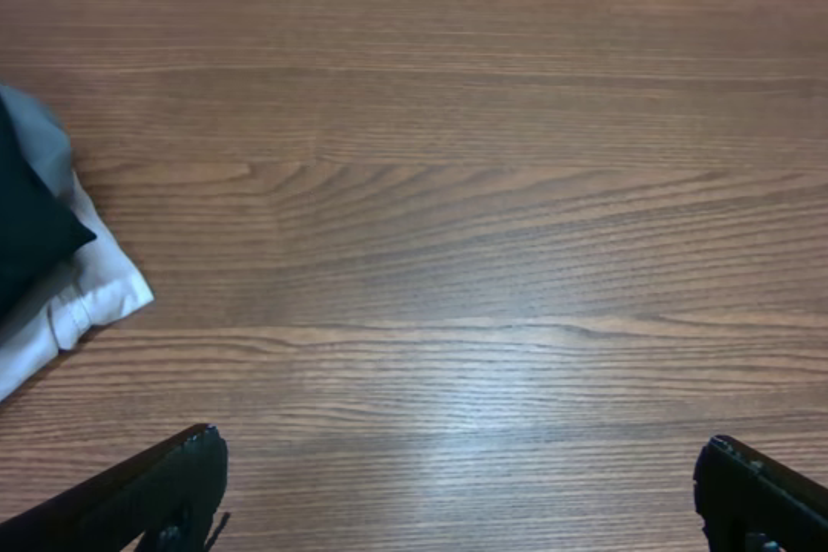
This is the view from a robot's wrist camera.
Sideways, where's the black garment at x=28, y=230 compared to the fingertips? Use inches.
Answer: 7.9 to the left
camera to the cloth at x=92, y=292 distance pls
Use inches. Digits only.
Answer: 11.3
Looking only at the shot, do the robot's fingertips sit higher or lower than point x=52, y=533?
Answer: higher
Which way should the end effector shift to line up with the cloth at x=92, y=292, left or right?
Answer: left
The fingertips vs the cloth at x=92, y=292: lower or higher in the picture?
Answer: lower
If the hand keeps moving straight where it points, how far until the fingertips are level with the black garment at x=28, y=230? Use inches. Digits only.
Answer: 5.6
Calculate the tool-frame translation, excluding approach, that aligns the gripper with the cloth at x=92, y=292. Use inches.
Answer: 8.5 to the left, 2.4 down
